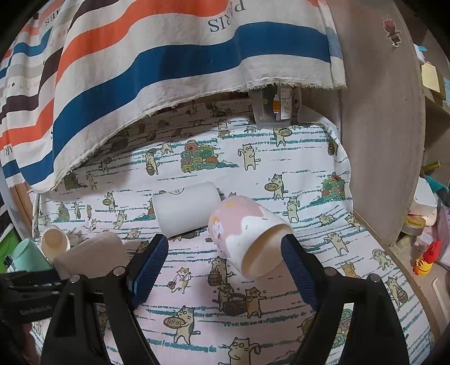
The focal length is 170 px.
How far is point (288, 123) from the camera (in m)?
0.30
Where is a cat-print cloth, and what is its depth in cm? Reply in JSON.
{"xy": [202, 313], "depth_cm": 16.0}
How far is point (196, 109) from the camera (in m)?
0.43
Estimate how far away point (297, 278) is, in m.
0.08
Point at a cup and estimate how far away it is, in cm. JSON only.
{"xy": [247, 232], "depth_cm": 17.6}
